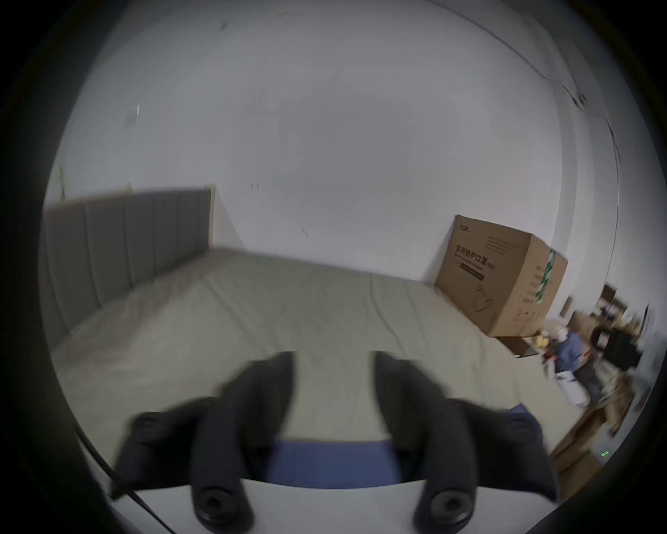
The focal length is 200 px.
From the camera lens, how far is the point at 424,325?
2.275ft

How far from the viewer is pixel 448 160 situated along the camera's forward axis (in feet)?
3.163

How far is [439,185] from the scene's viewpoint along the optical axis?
3.344 ft

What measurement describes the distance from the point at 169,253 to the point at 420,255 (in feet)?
4.480

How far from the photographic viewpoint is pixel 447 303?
952 millimetres

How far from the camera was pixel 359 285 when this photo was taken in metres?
0.938

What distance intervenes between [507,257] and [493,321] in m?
0.291

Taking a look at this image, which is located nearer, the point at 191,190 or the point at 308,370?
the point at 308,370

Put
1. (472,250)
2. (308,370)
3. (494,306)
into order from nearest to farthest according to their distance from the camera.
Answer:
(308,370), (494,306), (472,250)

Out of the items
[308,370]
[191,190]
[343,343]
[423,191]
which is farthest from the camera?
[423,191]

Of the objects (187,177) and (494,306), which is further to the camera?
(187,177)

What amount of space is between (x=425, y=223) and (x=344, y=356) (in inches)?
37.79

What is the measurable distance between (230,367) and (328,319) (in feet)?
1.120

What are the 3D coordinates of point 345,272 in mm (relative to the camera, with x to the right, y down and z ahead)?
(65, 24, 1078)

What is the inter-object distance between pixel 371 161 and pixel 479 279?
0.847m

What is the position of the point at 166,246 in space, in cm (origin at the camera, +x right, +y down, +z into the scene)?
(-71.5, -9.2, 64.3)

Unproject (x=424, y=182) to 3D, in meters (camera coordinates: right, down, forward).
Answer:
(0.532, -0.500, 1.016)

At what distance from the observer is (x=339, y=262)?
1163 mm

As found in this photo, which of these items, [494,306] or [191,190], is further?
[191,190]

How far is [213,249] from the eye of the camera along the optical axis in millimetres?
1020

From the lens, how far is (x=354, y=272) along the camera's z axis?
110.9cm

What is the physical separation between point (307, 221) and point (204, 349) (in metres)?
0.848

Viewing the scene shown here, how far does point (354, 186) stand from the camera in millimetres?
1019
